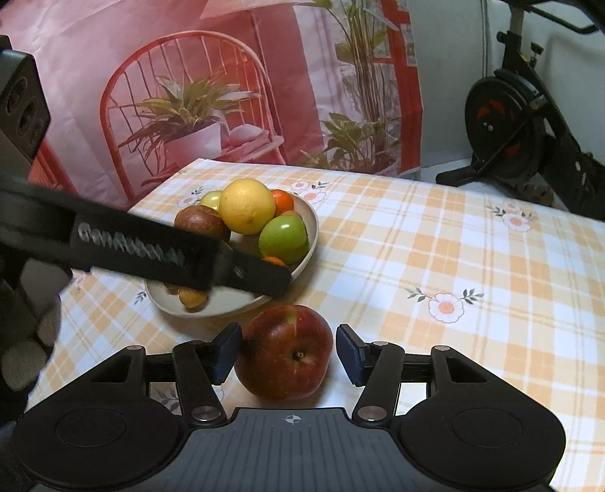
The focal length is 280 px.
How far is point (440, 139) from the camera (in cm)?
117.3
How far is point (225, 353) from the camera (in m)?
0.107
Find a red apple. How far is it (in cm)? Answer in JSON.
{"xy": [286, 352], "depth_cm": 12.9}
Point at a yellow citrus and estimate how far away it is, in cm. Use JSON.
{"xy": [248, 206], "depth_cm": 25.8}
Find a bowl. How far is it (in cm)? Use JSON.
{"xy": [313, 227], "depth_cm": 28.0}
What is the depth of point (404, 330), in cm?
20.1
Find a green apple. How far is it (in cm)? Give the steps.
Location: (284, 238)
Edges: (263, 229), (309, 245)
Apparent size = sqrt((309 - 263)**2 + (245 - 229)**2) = 49 px
True size ~ 4.4 cm
Depth = focal length * true size / apparent size = 280 * 4.4 / 49 = 25.1 cm
